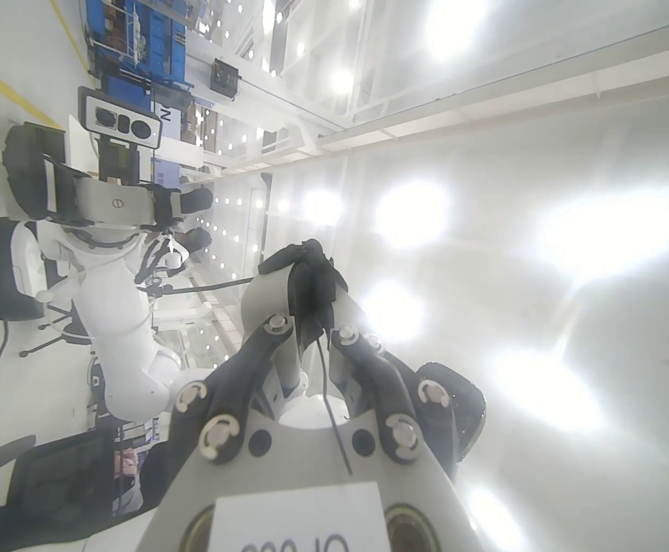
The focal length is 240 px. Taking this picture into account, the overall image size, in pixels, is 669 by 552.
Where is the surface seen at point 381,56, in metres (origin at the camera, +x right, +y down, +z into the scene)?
(0.864, -4.171, 4.542)

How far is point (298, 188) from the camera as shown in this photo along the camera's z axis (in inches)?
238.77

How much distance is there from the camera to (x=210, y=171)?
6.619m

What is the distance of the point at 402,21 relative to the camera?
422.9 centimetres

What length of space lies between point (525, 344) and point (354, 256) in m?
3.044

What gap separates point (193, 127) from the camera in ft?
18.007

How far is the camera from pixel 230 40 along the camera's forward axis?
4.790 metres

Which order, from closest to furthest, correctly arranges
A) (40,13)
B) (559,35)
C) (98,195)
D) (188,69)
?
(98,195) < (40,13) < (559,35) < (188,69)

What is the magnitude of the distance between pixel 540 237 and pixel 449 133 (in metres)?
2.192

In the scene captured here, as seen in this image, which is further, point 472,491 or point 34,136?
point 472,491

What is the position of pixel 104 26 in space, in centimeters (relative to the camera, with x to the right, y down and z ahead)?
(-360.8, -391.1, 342.6)

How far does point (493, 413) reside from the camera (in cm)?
377.2

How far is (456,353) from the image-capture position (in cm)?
403.1

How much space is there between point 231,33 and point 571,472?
906.2cm

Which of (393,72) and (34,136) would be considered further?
(393,72)

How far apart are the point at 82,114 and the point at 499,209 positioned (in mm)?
4481

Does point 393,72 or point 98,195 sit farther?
point 393,72

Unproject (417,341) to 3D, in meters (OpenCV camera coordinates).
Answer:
(1.439, 1.155, 4.372)

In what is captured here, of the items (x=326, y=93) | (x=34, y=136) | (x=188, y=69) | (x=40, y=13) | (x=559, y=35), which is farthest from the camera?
(x=326, y=93)

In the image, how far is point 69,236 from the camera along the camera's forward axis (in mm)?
256

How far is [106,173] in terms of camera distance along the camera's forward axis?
25.6 centimetres

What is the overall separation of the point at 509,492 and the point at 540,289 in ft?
9.211

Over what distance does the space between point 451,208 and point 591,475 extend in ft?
12.260
